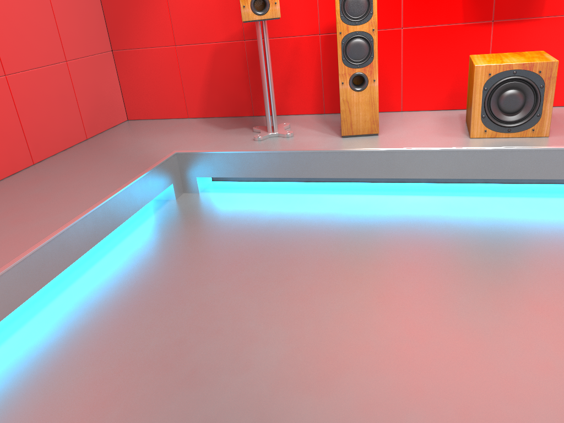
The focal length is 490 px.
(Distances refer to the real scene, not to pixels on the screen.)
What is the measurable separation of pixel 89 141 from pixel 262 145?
125cm

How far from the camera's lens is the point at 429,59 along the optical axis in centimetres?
293

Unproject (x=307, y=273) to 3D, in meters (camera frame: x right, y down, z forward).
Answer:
(0.10, 0.24, 1.92)

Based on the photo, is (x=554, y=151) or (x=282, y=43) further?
(x=282, y=43)

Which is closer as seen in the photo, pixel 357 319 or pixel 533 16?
pixel 357 319

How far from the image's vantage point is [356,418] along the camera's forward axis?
126 cm

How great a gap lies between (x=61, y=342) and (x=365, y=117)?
71.5 inches

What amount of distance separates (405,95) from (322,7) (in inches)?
29.1

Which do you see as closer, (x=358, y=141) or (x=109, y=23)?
(x=358, y=141)

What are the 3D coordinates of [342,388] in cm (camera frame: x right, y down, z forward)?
(17, 49, 135)

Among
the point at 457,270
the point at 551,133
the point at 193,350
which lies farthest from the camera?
the point at 551,133

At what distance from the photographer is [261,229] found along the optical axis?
2312 millimetres

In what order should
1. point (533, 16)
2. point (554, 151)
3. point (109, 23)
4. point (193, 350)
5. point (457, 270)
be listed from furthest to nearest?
point (109, 23)
point (533, 16)
point (554, 151)
point (457, 270)
point (193, 350)

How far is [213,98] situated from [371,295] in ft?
7.03

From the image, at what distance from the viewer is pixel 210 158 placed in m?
2.71

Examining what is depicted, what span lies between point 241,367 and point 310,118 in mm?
2051

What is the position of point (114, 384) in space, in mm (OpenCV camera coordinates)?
(-498, 514, 1455)

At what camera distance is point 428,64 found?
9.67 ft

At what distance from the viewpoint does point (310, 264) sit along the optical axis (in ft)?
6.50

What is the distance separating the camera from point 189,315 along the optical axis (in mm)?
1739

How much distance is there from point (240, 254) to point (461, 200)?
1.12 meters

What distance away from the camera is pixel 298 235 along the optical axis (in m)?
2.23

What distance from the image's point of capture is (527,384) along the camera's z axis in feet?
4.27
